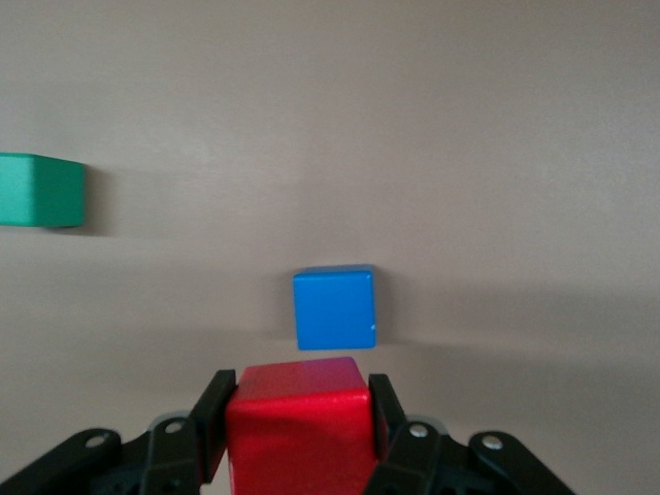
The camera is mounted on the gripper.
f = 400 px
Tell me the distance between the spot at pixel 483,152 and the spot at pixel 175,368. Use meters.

Going straight from the spot at pixel 483,152 to the spot at pixel 175,368 covers 0.29 meters.

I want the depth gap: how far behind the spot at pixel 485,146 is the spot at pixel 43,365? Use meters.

The spot at pixel 43,365 is more remote from the camera than the spot at pixel 485,146 by 0.05 meters.

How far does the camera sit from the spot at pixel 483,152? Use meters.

The photo places the spot at pixel 483,152 at a depth of 0.28 meters.

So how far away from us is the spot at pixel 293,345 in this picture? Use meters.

The spot at pixel 293,345 appears at a camera distance of 0.31 meters.

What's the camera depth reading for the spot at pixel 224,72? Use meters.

The spot at pixel 224,72 appears at a camera distance of 0.30 meters.

